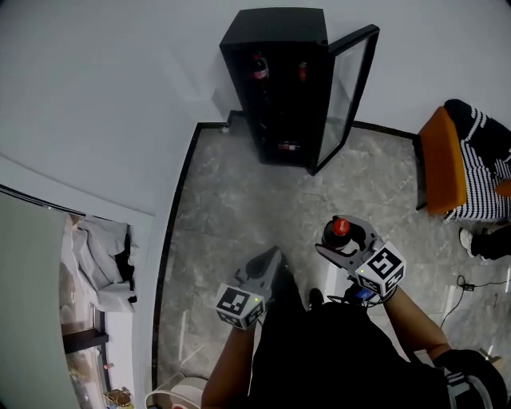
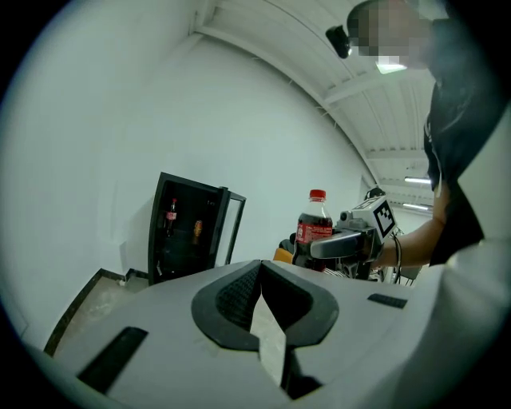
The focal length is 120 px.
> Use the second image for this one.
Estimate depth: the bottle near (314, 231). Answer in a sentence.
The camera sees the bottle near (314, 231) at a depth of 18.3 cm.
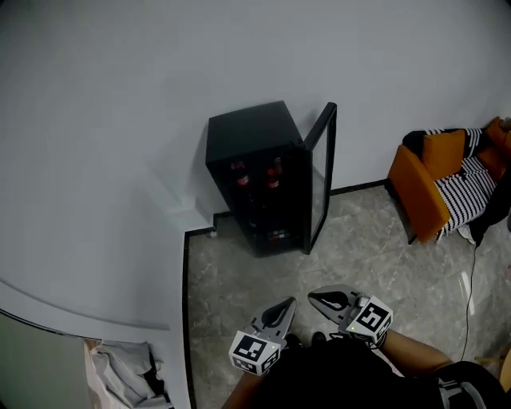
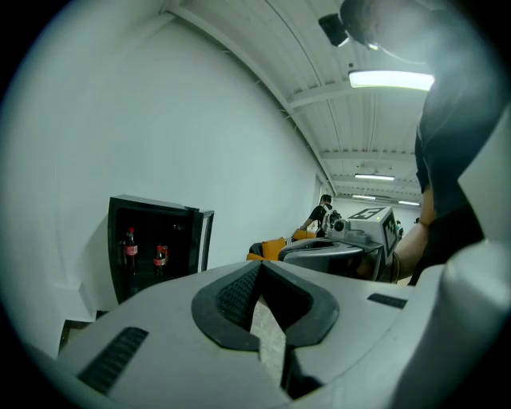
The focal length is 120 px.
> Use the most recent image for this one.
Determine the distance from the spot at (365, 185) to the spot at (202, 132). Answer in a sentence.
The distance from the spot at (365, 185) to the spot at (202, 132) is 519.1 cm.
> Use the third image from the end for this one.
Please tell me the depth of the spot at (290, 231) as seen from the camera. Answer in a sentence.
Seen from the camera, the spot at (290, 231) lies at a depth of 151.9 cm.
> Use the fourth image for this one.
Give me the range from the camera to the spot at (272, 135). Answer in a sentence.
The distance between the lens and the spot at (272, 135) is 152.5 cm.
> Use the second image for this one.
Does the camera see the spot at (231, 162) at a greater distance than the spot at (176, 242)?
Yes
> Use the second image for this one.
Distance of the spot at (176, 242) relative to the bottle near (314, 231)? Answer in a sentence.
The distance from the bottle near (314, 231) to the spot at (176, 242) is 96.4 cm.
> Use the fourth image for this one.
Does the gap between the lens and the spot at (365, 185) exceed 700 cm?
No
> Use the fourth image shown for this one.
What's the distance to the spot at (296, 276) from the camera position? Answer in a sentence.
Looking through the camera, the spot at (296, 276) is about 7.6 cm away.
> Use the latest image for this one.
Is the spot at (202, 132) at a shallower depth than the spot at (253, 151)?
Yes
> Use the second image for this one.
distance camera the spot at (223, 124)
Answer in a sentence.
Relative to the camera, the spot at (223, 124) sits at a depth of 97.4 cm.
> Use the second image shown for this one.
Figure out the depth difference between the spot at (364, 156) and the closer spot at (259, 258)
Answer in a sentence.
Relative to the camera, the spot at (364, 156) is deeper than the spot at (259, 258) by 69.0 cm.
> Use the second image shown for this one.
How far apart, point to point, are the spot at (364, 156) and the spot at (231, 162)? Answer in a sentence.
The spot at (364, 156) and the spot at (231, 162) are 289.7 cm apart.
